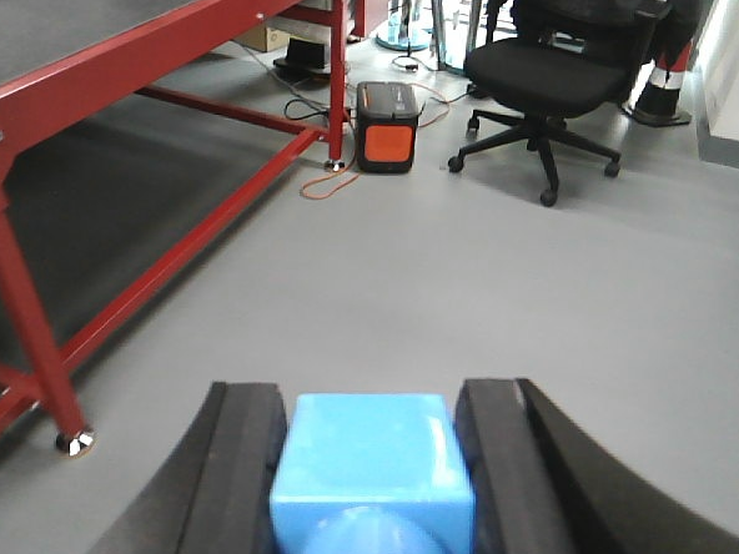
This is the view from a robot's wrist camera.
<question>Along the optical axis, what's the offset from the spot at pixel column 472, row 345 to the spot at pixel column 236, row 251?
1. 0.64 metres
2. 0.26 metres
3. 0.40 metres
4. 0.16 metres</question>
<answer>2</answer>
<question>Estimate depth: the spot at pixel column 247, row 255.
1. 1.84 metres
2. 4.00 metres</question>
<answer>1</answer>
<question>What is the true 3D distance from the spot at pixel column 489, row 307 to the spot at pixel column 186, row 283?
1. 0.84 metres
2. 0.26 metres
3. 0.15 metres
4. 0.47 metres</question>
<answer>1</answer>
<question>Could you estimate how far the spot at pixel column 657, row 121 is from the camera?
1. 2.57 metres
2. 5.17 metres</question>
<answer>1</answer>
